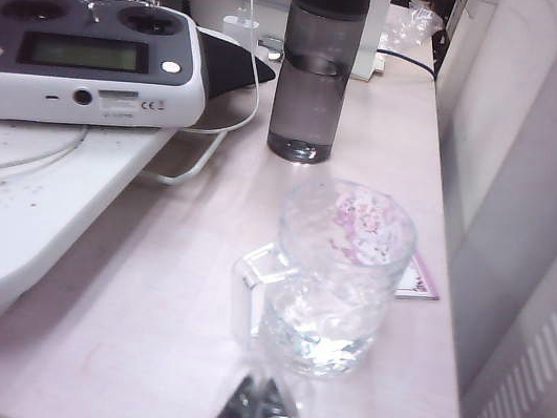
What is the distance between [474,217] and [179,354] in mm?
319

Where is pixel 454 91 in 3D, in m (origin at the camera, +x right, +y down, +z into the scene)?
(0.274, -0.182, 0.727)

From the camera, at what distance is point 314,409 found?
0.272 metres

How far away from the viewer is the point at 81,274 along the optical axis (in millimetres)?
328

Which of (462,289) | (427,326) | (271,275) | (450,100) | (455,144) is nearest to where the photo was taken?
(271,275)

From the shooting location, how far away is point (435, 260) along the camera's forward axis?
397 mm

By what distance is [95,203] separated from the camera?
1.006 ft

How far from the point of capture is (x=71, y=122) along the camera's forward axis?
1.164 feet

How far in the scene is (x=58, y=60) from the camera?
1.160ft

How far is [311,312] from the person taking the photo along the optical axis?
262 millimetres

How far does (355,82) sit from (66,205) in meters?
0.516

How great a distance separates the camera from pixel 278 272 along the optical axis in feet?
0.822

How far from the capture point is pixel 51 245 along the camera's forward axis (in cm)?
27.0

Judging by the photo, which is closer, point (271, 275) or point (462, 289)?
point (271, 275)

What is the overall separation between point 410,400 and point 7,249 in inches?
9.49

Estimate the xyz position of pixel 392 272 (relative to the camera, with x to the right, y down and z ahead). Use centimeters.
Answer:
(5.9, 3.3, 24.2)

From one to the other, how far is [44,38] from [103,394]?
0.871 feet

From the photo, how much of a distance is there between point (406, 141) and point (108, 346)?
1.373ft

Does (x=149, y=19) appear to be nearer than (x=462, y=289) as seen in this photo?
Yes

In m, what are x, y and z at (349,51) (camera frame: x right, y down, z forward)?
(0.067, -0.147, 0.442)

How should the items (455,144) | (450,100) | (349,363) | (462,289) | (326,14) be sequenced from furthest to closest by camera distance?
(450,100), (455,144), (462,289), (326,14), (349,363)

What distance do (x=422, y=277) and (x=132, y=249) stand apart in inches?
8.80

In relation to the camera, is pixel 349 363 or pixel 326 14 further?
pixel 326 14
